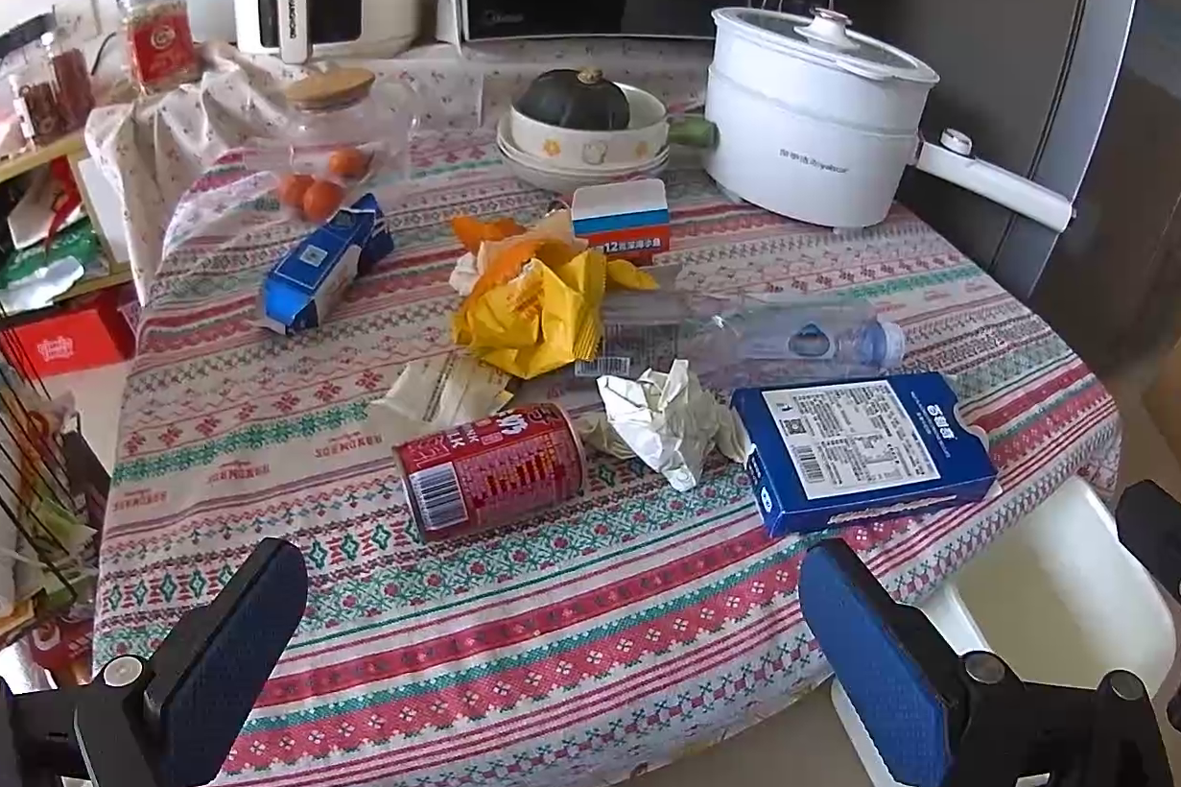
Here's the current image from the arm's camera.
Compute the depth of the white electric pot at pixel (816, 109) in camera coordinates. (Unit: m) I'd say 0.431 m.
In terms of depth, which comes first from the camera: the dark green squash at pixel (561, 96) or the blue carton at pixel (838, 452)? Going with the blue carton.
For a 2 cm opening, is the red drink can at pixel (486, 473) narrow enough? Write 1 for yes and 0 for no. 0
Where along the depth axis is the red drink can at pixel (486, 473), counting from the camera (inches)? It's roughly 10.3 in from the lens.
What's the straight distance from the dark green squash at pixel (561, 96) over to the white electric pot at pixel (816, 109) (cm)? It's about 22.2 cm.
